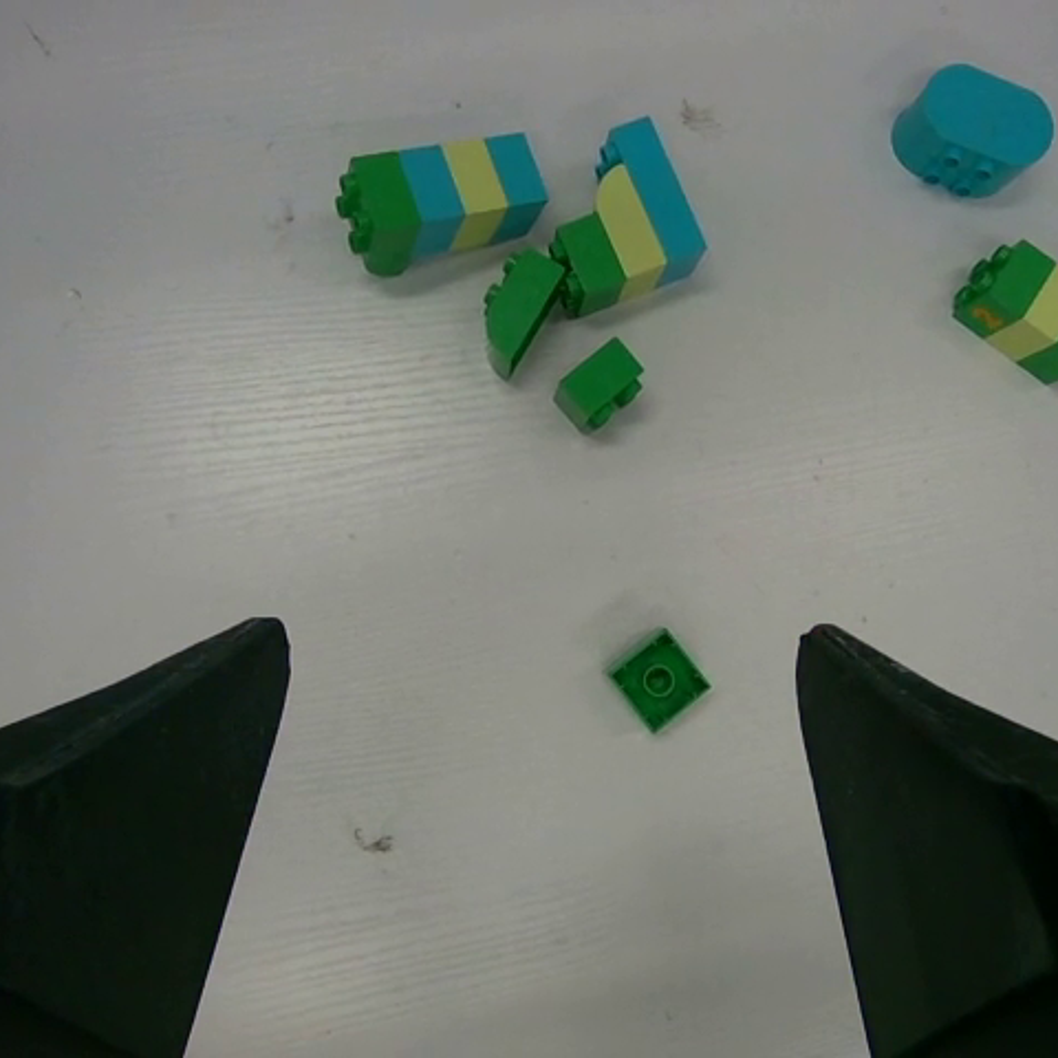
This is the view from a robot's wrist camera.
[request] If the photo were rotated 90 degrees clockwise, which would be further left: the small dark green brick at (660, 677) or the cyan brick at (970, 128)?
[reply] The small dark green brick
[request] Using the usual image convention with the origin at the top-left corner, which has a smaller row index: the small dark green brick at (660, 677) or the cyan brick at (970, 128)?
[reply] The cyan brick
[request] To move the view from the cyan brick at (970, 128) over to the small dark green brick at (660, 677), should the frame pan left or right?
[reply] Left
